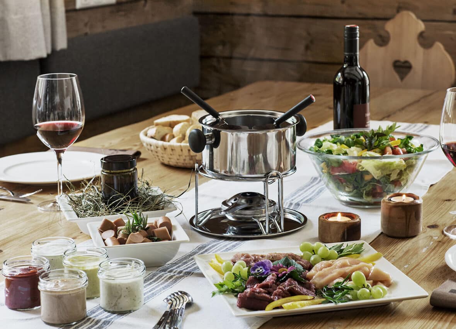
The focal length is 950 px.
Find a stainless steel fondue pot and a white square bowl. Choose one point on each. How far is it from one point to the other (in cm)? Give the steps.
Stainless steel fondue pot: pixel (247, 144), depth ≈ 157.3 cm
White square bowl: pixel (88, 220), depth ≈ 157.9 cm
Gap across the image ≈ 29.2 cm
Depth gap = 157.9 - 157.3 = 0.6 cm
Distance = √(gap across the image² + depth gap²) = √(29.2² + 0.6²) = 29.2 cm
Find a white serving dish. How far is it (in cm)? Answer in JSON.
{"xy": [394, 290], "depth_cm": 135.1}
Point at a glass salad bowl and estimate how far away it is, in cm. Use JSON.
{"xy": [364, 164], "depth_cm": 168.4}
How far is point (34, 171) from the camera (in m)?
1.938
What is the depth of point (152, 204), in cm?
165.3
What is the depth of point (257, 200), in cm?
165.3
